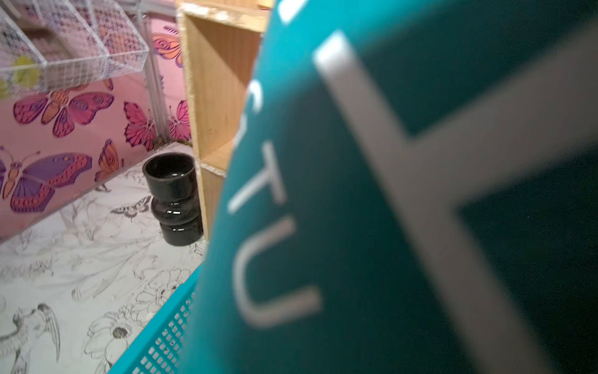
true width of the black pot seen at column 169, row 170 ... 92 mm
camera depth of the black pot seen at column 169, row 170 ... 438 mm
